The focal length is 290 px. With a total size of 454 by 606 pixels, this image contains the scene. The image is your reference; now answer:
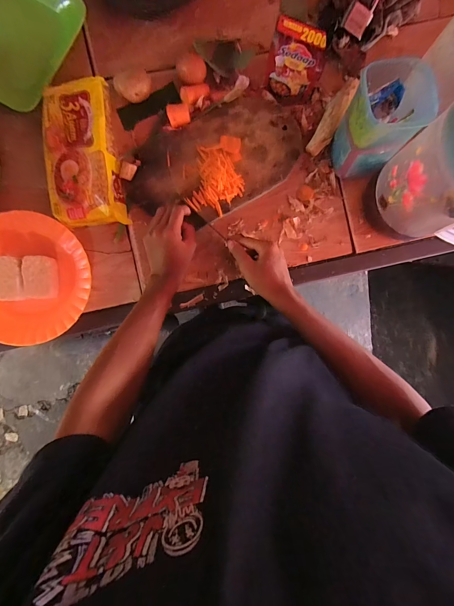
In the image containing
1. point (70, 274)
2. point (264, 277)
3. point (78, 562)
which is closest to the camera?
point (78, 562)

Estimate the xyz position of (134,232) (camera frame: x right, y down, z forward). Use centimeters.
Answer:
(-16.7, -12.6, 52.9)

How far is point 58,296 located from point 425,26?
2.733 feet

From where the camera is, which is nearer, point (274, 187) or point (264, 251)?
point (264, 251)

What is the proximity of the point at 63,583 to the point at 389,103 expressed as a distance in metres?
0.641

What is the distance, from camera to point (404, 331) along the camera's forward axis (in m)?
1.012

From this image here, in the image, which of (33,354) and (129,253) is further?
(33,354)

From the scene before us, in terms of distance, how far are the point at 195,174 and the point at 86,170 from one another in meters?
0.181

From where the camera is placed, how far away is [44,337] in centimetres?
49.8

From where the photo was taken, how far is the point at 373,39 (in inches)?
21.13

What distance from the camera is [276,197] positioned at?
53.8 cm

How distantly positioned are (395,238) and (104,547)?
0.590 m

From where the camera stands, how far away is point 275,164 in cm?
52.7

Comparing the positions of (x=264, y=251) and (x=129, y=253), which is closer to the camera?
(x=264, y=251)

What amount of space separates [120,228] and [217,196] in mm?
183

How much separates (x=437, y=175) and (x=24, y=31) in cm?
68.3

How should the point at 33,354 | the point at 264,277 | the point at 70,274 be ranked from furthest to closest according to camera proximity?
the point at 33,354 > the point at 70,274 > the point at 264,277

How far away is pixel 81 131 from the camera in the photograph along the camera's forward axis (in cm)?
48.6

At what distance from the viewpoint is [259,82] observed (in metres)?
0.547

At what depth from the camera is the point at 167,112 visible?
0.505 meters

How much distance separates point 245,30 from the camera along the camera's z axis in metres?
0.536

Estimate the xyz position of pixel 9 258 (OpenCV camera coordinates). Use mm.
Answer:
(-347, -70, 468)

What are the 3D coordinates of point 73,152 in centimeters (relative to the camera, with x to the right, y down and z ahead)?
(-25.2, -24.8, 48.4)
